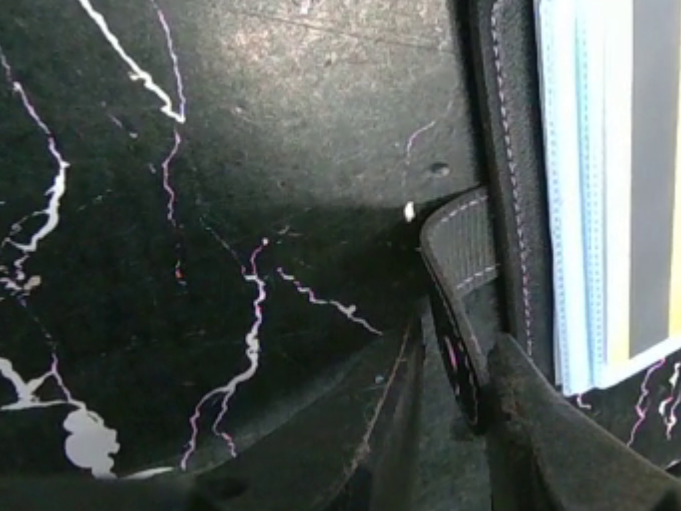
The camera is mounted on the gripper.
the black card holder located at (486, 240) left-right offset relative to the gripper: 0.7 centimetres to the right
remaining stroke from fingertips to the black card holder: 2.3 centimetres
